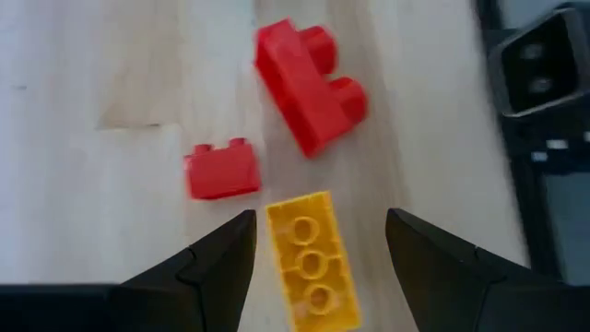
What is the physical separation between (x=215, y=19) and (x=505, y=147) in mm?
188

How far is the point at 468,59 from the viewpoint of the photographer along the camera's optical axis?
0.18 metres

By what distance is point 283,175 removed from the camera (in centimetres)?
16.3

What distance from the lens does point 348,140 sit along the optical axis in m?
0.17

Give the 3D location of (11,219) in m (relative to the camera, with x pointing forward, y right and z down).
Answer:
(0.149, -0.144, 0.026)

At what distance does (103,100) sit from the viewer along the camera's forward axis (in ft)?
0.53

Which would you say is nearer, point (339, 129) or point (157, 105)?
point (339, 129)

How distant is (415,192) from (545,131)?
0.07 m

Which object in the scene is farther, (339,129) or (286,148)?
(286,148)

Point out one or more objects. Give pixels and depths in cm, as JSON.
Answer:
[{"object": "yellow brick", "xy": [312, 267], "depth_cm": 13.8}, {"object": "small red brick", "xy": [221, 171], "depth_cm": 13.1}, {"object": "larger red brick", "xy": [309, 88], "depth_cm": 14.0}]

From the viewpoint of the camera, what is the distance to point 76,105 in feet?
0.52

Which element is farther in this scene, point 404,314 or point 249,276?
point 404,314

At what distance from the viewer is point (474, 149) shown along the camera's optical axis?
0.17m

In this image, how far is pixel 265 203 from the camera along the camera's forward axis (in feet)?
0.53

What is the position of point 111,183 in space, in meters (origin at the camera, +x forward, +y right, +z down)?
(0.155, -0.098, 0.008)

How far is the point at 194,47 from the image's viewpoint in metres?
0.17

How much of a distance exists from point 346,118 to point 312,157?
34 millimetres

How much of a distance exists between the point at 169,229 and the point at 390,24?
175 mm
